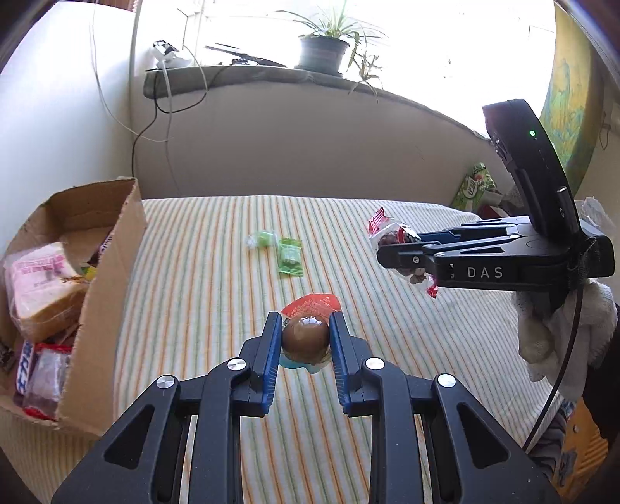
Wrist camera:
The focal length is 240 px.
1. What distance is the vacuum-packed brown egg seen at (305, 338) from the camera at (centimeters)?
10.5 centimeters
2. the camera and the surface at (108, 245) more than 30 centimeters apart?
Nope
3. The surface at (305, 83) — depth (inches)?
19.2 inches
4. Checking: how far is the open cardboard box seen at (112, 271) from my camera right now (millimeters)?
146 millimeters
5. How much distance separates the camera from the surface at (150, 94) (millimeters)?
395 millimeters
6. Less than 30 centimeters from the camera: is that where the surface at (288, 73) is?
Nope
